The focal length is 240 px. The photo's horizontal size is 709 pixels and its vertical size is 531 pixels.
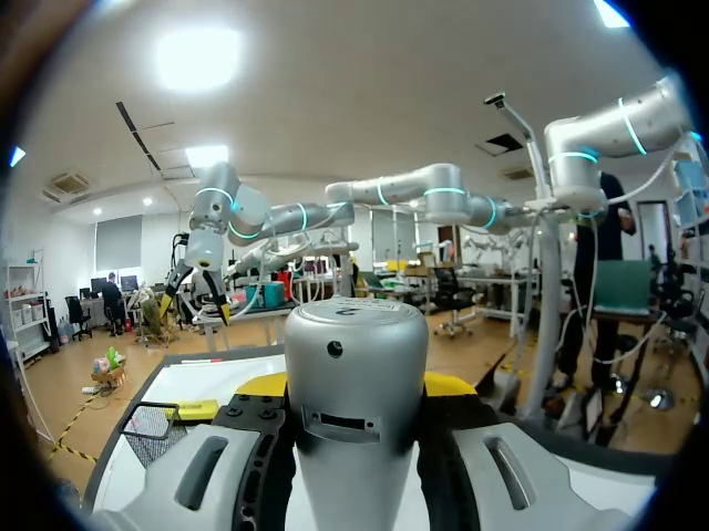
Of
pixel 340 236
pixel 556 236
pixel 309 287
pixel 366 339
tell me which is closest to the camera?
pixel 366 339

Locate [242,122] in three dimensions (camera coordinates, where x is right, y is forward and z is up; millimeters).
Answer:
(-1300, 1939, 1671)

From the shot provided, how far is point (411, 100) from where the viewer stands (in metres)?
1.838

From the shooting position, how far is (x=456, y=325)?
119.52 inches

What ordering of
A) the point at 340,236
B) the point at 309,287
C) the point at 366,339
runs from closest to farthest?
the point at 366,339, the point at 340,236, the point at 309,287

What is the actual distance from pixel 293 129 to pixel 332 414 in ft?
9.736

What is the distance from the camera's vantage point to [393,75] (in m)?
1.489

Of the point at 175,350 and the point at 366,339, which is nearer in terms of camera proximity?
the point at 366,339

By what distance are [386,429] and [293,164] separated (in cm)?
382.4

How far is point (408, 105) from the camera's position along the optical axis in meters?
1.945

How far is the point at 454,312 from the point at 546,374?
2.435 metres

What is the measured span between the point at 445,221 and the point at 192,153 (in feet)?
10.742

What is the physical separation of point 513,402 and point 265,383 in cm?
140.9

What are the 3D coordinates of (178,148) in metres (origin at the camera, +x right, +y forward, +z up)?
(-2.331, 2.007, 1.611)

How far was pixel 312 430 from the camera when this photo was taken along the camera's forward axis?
6.8 cm

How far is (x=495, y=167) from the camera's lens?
326.5 cm

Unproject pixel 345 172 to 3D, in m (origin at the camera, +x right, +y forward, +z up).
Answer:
(-0.262, 3.755, 1.749)

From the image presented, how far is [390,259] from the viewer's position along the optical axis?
5124mm

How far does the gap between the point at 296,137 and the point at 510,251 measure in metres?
3.214

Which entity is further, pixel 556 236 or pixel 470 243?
pixel 470 243

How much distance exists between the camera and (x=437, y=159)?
323.4 centimetres

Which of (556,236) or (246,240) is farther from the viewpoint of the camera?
(556,236)

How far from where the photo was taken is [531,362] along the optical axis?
169.0 cm
